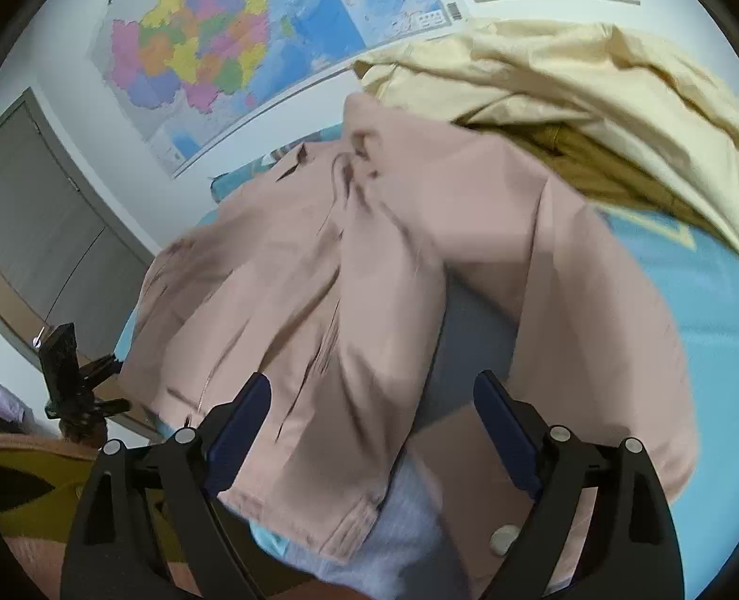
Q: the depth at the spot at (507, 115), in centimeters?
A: 20.8 centimeters
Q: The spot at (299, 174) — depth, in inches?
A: 15.2 inches
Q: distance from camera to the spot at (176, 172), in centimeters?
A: 73.3 centimeters
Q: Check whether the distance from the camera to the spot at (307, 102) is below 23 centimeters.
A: no
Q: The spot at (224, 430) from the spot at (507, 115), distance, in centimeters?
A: 30.0 centimeters
